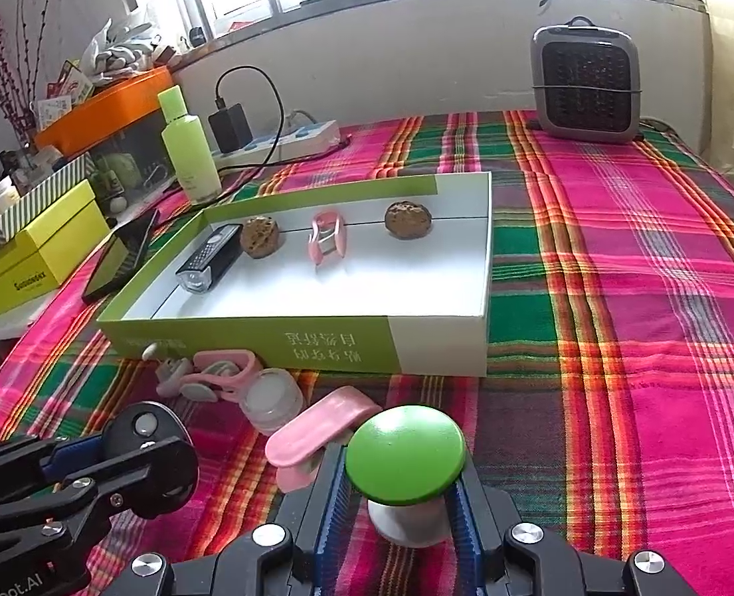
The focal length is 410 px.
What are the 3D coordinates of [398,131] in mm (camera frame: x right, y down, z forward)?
(38, -223, 512)

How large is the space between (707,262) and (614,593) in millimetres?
234

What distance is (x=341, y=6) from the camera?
544 millimetres

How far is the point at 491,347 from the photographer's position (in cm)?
18.2

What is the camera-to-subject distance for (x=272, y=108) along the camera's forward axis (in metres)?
0.68

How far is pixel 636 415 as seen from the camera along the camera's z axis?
0.436 feet

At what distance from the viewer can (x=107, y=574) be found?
12.7 centimetres

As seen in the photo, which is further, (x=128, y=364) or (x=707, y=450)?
(x=128, y=364)

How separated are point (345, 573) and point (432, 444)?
0.06m

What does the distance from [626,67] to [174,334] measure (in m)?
0.46

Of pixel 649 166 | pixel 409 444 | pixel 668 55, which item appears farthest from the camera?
pixel 668 55

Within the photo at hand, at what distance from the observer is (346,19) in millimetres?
556

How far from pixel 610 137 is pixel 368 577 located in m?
0.45

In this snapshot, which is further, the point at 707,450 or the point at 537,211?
the point at 537,211

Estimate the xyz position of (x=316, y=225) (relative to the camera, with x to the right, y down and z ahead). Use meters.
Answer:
(-0.035, -0.051, 0.282)

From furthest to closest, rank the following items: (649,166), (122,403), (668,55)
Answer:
(668,55)
(649,166)
(122,403)

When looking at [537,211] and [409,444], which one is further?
[537,211]

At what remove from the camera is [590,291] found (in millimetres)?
195

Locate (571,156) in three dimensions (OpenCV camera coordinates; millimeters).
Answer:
(196, -146, 349)

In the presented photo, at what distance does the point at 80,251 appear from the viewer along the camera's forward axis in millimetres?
482

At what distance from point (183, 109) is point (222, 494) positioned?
1.436 feet

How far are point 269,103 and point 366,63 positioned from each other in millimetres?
189

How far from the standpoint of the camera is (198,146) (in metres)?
0.44
